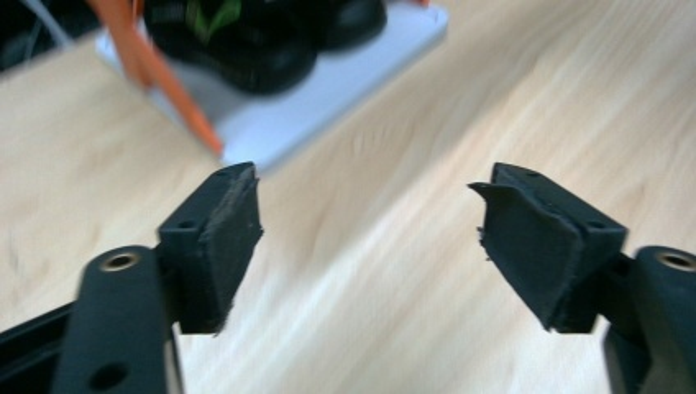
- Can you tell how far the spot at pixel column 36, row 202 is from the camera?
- 9.9 in.
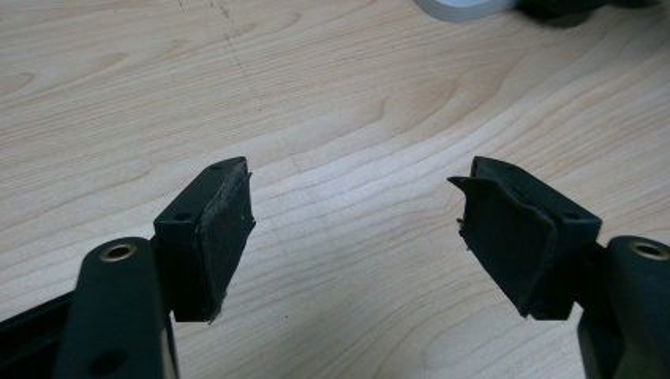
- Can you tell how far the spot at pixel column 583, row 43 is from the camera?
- 9.6 in.
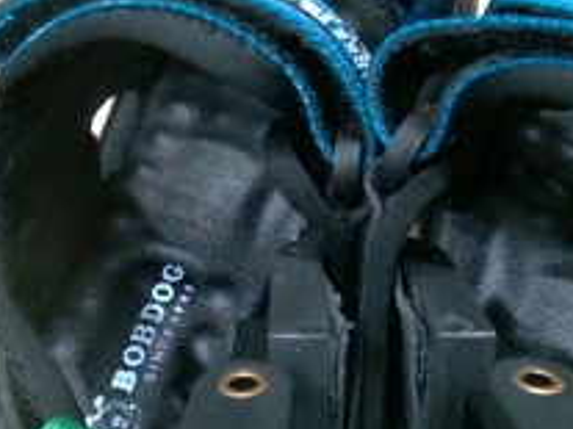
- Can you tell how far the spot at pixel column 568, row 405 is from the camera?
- 2.4 in.
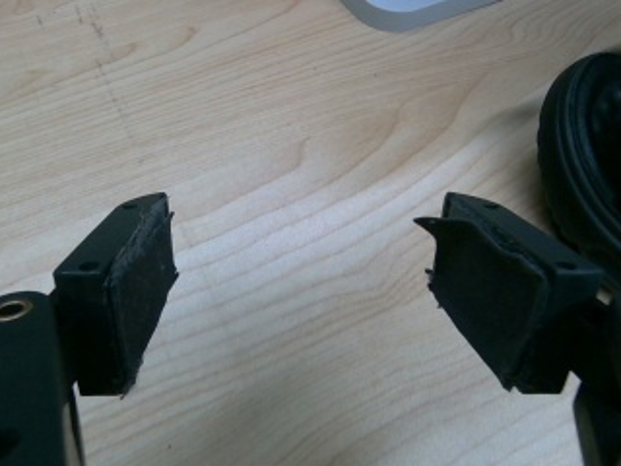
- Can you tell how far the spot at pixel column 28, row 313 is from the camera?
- 2.6 in.
